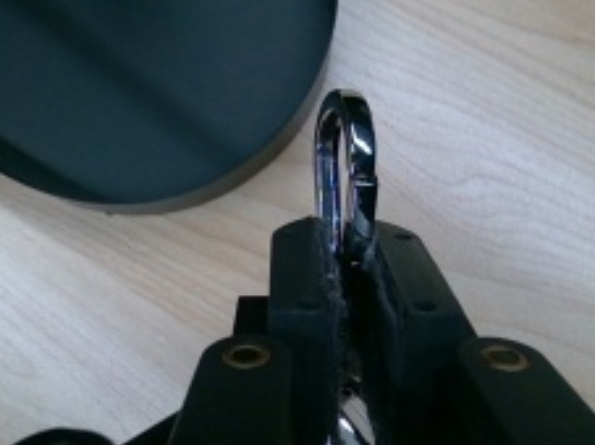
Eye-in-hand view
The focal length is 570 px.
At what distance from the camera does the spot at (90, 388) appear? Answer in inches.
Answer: 8.4 in
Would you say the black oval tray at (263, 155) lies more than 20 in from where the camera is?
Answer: No
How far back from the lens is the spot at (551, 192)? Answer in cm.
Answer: 22.2 cm
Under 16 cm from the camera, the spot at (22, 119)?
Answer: No
